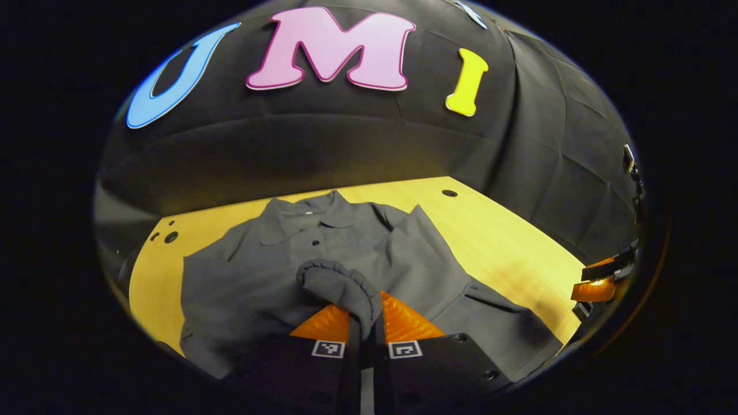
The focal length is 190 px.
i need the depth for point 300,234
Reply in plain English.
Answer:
34.7 cm from the camera.
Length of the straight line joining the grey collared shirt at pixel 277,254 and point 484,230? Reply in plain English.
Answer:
Roughly 46.6 cm.
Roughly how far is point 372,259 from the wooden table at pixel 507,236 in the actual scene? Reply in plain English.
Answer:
Best guess: 36.0 cm.
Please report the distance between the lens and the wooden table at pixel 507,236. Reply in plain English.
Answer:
Its depth is about 37.4 cm.
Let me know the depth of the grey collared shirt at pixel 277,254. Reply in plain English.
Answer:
The grey collared shirt at pixel 277,254 sits about 29.3 cm away.
